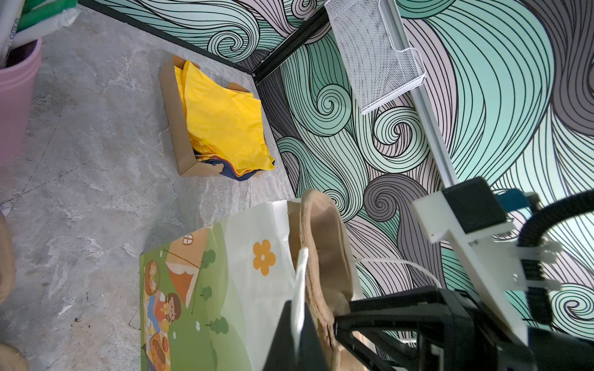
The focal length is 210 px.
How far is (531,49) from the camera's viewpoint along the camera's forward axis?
1.410ft

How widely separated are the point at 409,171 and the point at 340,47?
1.176 ft

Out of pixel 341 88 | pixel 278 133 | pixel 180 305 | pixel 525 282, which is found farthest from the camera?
pixel 278 133

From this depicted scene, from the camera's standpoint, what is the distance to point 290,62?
693mm

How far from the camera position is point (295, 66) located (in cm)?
68.6

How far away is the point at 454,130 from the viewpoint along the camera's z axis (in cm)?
51.4

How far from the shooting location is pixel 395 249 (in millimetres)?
635

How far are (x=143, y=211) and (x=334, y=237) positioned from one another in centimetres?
29.4

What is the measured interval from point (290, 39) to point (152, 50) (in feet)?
1.34

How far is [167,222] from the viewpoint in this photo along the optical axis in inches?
13.60

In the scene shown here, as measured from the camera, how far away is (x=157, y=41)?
1.438 ft

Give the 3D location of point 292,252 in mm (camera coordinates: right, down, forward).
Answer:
(0, 44, 157)

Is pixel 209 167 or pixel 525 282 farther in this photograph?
pixel 209 167

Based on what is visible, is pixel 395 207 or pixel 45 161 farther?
pixel 395 207

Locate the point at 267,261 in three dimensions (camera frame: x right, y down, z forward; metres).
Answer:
(-0.019, 0.049, 0.156)

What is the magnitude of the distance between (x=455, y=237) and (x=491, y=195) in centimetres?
3.4

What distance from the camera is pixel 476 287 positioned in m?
0.14
